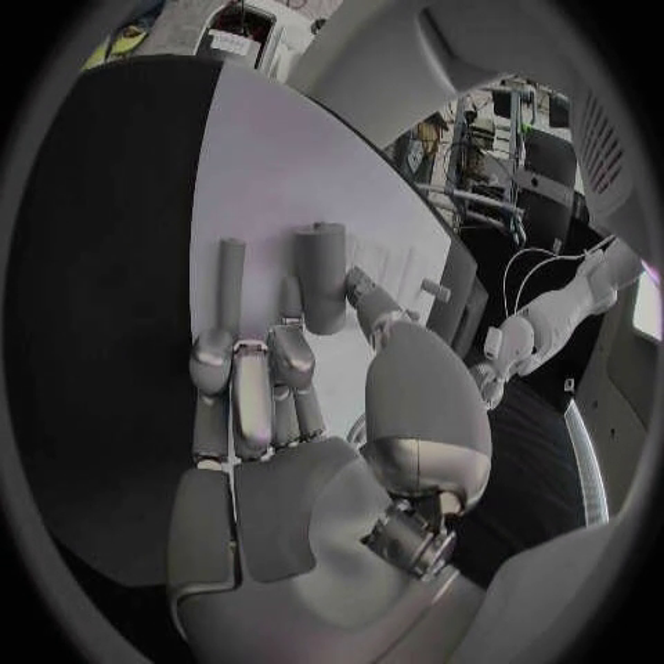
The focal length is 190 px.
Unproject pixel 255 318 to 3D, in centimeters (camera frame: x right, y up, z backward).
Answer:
(-5.1, 0.7, -12.7)

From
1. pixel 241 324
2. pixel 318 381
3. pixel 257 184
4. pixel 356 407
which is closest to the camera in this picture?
pixel 257 184

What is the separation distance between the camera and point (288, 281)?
0.411 feet

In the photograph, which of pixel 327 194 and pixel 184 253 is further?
pixel 327 194

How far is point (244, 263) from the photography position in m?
0.097

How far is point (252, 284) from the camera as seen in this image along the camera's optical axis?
11.6 cm

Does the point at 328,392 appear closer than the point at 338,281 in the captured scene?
No

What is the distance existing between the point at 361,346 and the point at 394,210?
0.129m

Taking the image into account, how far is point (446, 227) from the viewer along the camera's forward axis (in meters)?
0.272

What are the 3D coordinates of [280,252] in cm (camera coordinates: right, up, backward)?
(-3.2, 4.3, -12.0)

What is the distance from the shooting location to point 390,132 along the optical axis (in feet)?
0.821

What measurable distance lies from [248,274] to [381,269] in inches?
5.37

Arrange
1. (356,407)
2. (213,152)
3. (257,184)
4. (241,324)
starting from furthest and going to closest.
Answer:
1. (356,407)
2. (241,324)
3. (257,184)
4. (213,152)

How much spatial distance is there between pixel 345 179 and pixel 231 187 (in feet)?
0.281

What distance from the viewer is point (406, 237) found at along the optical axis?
199mm

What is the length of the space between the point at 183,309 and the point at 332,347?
136 mm

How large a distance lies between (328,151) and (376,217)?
7.1 centimetres

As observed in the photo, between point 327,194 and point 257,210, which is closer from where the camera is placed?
point 257,210

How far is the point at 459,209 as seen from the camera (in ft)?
3.253

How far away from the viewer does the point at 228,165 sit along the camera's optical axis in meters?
0.079

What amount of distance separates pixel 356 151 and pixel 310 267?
9.1cm

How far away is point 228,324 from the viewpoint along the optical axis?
10.2cm

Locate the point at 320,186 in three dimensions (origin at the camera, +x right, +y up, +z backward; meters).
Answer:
(-0.005, 0.083, -0.118)
